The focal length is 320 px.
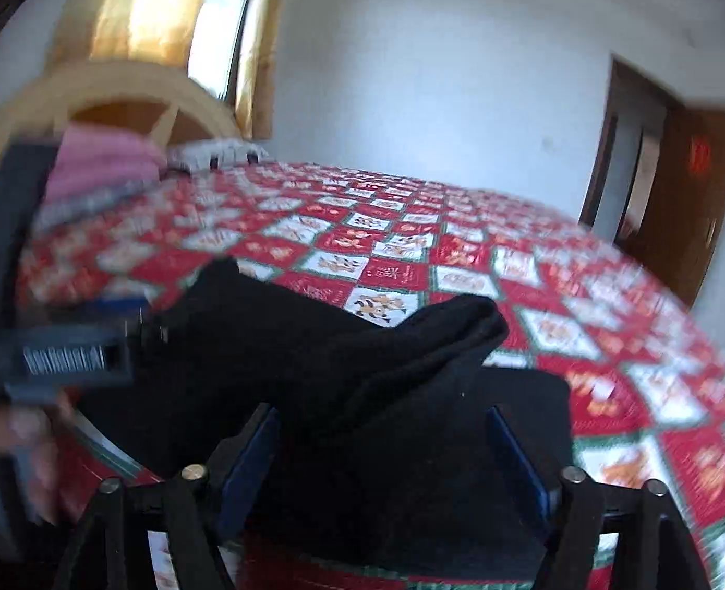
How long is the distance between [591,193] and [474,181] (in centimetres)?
100.4

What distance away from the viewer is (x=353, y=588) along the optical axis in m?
0.10

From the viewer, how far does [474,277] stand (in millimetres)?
407

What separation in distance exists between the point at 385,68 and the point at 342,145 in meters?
0.70

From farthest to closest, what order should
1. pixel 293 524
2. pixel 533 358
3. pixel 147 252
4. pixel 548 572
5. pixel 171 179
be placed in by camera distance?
pixel 171 179, pixel 147 252, pixel 533 358, pixel 293 524, pixel 548 572

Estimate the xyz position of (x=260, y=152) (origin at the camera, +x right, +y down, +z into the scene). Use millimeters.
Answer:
(-491, -683, 1367)

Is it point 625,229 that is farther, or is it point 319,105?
point 625,229

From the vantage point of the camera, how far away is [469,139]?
81.22 inches

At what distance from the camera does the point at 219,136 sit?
1.49 m

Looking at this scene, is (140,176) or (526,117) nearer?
(140,176)

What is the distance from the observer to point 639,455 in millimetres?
134

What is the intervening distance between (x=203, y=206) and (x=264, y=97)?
4.877ft

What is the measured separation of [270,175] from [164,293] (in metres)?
0.89

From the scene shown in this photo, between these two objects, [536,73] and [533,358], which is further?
[536,73]

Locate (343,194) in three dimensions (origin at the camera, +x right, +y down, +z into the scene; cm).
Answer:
(-5.2, -26.6, 82.0)

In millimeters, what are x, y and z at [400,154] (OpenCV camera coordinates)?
(267, -1049, 2213)

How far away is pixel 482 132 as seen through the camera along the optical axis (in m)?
2.02

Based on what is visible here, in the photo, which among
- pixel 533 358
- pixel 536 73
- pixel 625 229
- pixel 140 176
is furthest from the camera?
pixel 625 229

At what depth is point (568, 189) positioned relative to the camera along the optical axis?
2.03m

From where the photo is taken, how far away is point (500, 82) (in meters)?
1.81

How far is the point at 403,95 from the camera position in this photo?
2008 millimetres

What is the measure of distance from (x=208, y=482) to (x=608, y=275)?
2.511 ft

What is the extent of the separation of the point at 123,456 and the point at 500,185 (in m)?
2.52
